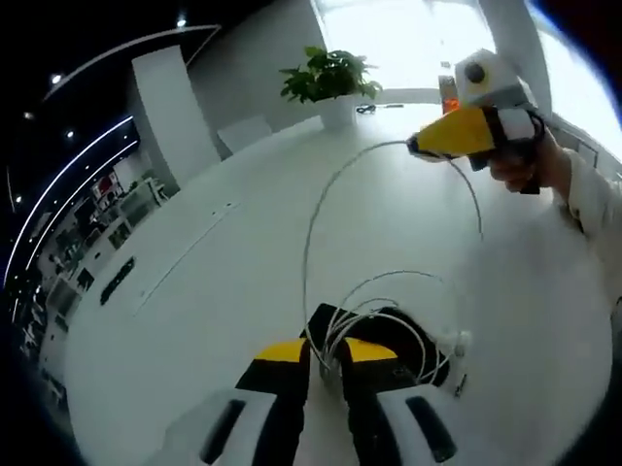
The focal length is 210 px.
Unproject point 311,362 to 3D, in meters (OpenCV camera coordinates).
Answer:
(-0.006, 0.077, 0.118)

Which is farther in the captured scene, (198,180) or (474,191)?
(198,180)

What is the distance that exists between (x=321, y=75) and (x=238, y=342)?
733 millimetres

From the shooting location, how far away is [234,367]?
0.409 ft

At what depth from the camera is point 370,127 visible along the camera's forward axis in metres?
0.58

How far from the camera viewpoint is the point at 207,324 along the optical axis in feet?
0.53

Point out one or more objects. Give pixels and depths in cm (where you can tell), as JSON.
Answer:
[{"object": "cable", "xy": [310, 233]}, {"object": "plant", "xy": [330, 73], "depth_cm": 48.2}, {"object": "earphone coils", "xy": [408, 335], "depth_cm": 11.1}, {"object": "desk", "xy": [224, 282], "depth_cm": 19.9}, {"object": "black strap", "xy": [384, 329], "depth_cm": 11.8}]

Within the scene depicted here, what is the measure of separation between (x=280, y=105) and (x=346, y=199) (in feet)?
7.85

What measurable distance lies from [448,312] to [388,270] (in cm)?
6.1

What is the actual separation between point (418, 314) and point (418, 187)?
181mm

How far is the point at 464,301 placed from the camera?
0.12 m

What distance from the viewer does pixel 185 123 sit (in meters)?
1.74

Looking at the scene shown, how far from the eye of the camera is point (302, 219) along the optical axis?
24.8 cm

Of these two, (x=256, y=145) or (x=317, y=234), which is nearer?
(x=317, y=234)

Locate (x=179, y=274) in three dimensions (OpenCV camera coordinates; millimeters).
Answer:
(-199, 41, 235)

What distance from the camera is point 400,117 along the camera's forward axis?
2.171ft

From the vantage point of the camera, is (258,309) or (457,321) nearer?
(457,321)

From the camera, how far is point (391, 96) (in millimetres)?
1507
